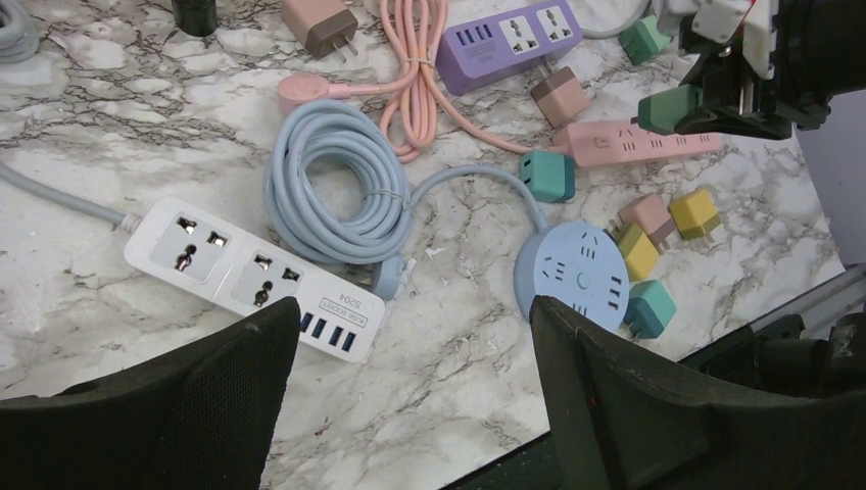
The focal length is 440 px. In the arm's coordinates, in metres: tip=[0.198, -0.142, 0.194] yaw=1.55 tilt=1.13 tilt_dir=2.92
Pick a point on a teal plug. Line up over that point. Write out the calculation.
Teal plug: pixel (545, 165)
Spot straight below the gripper: (328, 324)
Error right in the picture ≈ 0.187 m
Error up in the picture ≈ 0.144 m
Picture right, in the arm's axes = (cos(yaw), sin(yaw)) = (cos(1.55), sin(1.55)) = (0.021, 1.000)
Picture up, in the arm's axes = (-sin(yaw), cos(yaw)) = (-1.000, 0.021)
Move = error right × picture right + error up × picture up = 0.187 × (0.021, 1.000) + 0.144 × (-1.000, 0.021) = (-0.140, 0.190) m
Goal = tip + move = (0.198, -0.142) + (-0.140, 0.190) = (0.058, 0.048) m
Distance to move = √((-0.140)² + 0.190²) = 0.236 m
Lined up before the move (within 0.02 m)? 0.236 ≥ 0.02, so no
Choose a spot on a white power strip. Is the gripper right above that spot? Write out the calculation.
White power strip: pixel (190, 249)
Spot straight below the gripper: (328, 324)
Error right in the picture ≈ -0.085 m
Error up in the picture ≈ 0.043 m
Picture right, in the arm's axes = (cos(yaw), sin(yaw)) = (cos(1.55), sin(1.55)) = (0.021, 1.000)
Picture up, in the arm's axes = (-sin(yaw), cos(yaw)) = (-1.000, 0.021)
Move = error right × picture right + error up × picture up = -0.085 × (0.021, 1.000) + 0.043 × (-1.000, 0.021) = (-0.045, -0.084) m
Goal = tip + move = (0.198, -0.142) + (-0.045, -0.084) = (0.153, -0.226) m
Distance to move = √((-0.045)² + (-0.084)²) = 0.095 m
Lined up (within 0.02 m)? 0.095 ≥ 0.02, so no
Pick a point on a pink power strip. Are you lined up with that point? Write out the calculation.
Pink power strip: pixel (606, 143)
Spot straight below the gripper: (328, 324)
Error right in the picture ≈ 0.257 m
Error up in the picture ≈ 0.178 m
Picture right, in the arm's axes = (cos(yaw), sin(yaw)) = (cos(1.55), sin(1.55)) = (0.021, 1.000)
Picture up, in the arm's axes = (-sin(yaw), cos(yaw)) = (-1.000, 0.021)
Move = error right × picture right + error up × picture up = 0.257 × (0.021, 1.000) + 0.178 × (-1.000, 0.021) = (-0.173, 0.261) m
Goal = tip + move = (0.198, -0.142) + (-0.173, 0.261) = (0.025, 0.119) m
Distance to move = √((-0.173)² + 0.261²) = 0.313 m
Lined up (within 0.02 m)? 0.313 ≥ 0.02, so no
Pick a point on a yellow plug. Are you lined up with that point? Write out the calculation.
Yellow plug: pixel (692, 208)
Spot straight below the gripper: (328, 324)
Error right in the picture ≈ 0.381 m
Error up in the picture ≈ 0.129 m
Picture right, in the arm's axes = (cos(yaw), sin(yaw)) = (cos(1.55), sin(1.55)) = (0.021, 1.000)
Picture up, in the arm's axes = (-sin(yaw), cos(yaw)) = (-1.000, 0.021)
Move = error right × picture right + error up × picture up = 0.381 × (0.021, 1.000) + 0.129 × (-1.000, 0.021) = (-0.121, 0.384) m
Goal = tip + move = (0.198, -0.142) + (-0.121, 0.384) = (0.077, 0.242) m
Distance to move = √((-0.121)² + 0.384²) = 0.403 m
Lined up (within 0.02 m)? 0.403 ≥ 0.02, so no
